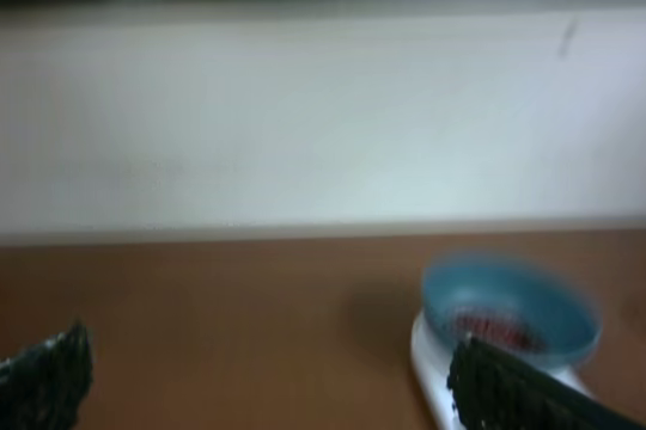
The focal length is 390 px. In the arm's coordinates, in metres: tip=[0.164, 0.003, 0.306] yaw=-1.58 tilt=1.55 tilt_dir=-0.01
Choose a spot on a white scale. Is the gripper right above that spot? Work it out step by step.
White scale: at (430, 356)
Where the gripper would land: below the image
Error right in the image ~ 0.168 m
Error up in the image ~ 0.255 m
Image right, in the arm's axes = (cos(yaw), sin(yaw)) = (cos(-1.58), sin(-1.58)) = (-0.009, -1.000)
Image up, in the arm's axes = (-sin(yaw), cos(yaw)) = (1.000, -0.009)
Move = error right * image right + error up * image up = 0.168 * (-0.009, -1.000) + 0.255 * (1.000, -0.009) = (0.253, -0.170) m
Target = tip + move = (0.164, 0.003) + (0.253, -0.170) = (0.417, -0.167) m
Distance to move = sqrt(0.253**2 + (-0.170)**2) = 0.305 m
Lined up (within 0.02 m)? 0.305 >= 0.02, so no
